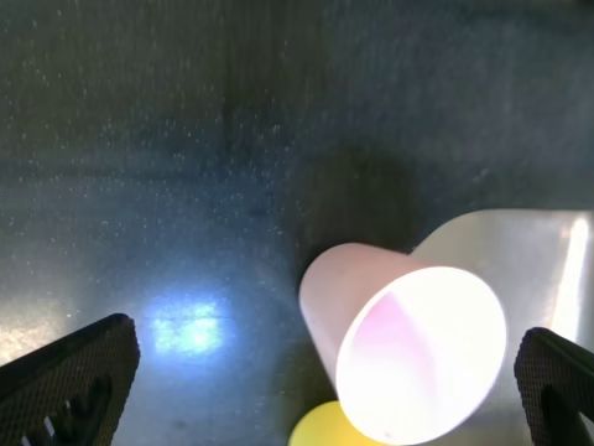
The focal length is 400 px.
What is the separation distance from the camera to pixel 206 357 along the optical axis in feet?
0.706

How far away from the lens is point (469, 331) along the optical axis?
176mm

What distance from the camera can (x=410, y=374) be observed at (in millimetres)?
190

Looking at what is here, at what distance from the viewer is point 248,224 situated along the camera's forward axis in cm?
21.3

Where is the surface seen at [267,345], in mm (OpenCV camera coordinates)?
(-16, 69, 227)

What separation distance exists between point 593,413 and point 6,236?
210 millimetres

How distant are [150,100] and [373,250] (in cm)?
12.9

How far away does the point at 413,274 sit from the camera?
15.8 cm

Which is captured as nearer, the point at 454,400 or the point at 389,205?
the point at 454,400

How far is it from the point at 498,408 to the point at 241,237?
24.0cm

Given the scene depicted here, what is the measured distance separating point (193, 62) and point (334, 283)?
0.123 metres

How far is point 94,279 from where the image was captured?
7.53 inches

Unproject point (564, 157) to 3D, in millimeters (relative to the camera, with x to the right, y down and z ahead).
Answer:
(199, -48, 291)

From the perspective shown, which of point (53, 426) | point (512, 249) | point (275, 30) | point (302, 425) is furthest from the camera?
point (512, 249)

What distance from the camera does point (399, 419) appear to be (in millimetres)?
172

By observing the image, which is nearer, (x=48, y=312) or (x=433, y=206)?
(x=48, y=312)

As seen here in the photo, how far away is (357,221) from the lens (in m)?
0.234

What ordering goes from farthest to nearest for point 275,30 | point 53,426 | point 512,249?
point 512,249 → point 275,30 → point 53,426

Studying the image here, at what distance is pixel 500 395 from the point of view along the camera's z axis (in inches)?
11.67

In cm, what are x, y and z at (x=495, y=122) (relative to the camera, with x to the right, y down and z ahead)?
(13.3, -6.8, 26.5)

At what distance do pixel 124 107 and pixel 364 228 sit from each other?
141 mm

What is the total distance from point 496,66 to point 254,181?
0.179 m

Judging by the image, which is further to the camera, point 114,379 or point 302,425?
point 302,425
